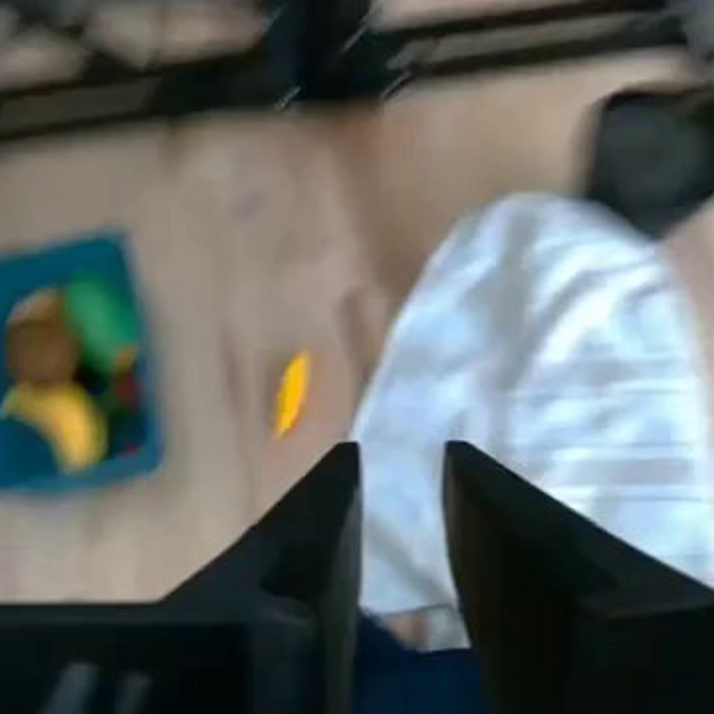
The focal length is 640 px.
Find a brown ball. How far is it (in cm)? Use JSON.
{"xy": [44, 356], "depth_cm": 45.4}
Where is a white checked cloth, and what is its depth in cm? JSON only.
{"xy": [542, 367], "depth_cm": 49.5}
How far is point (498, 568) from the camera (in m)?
0.078
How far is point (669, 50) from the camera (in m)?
0.672
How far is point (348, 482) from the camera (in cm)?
8.7
